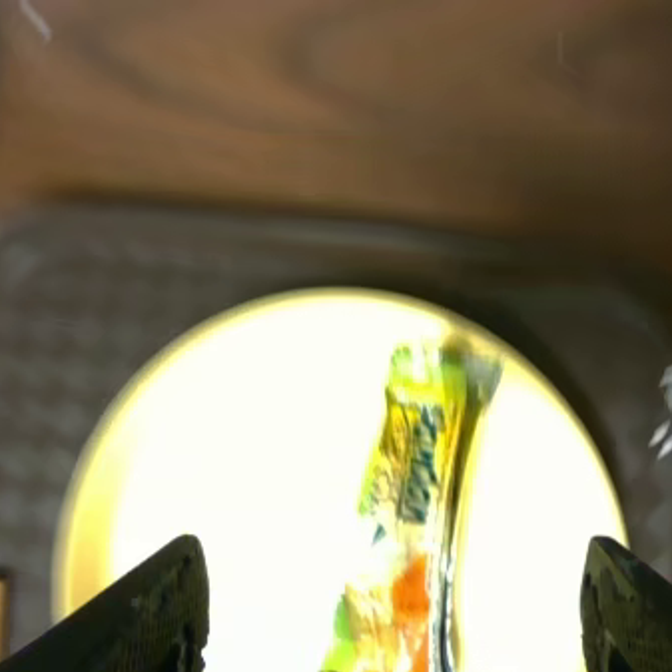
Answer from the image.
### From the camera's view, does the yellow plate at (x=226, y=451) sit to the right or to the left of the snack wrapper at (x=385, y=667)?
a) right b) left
b) left

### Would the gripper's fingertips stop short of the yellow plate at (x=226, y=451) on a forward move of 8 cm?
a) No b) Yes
b) Yes

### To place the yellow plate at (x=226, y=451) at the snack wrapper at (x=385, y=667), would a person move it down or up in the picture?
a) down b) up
a) down

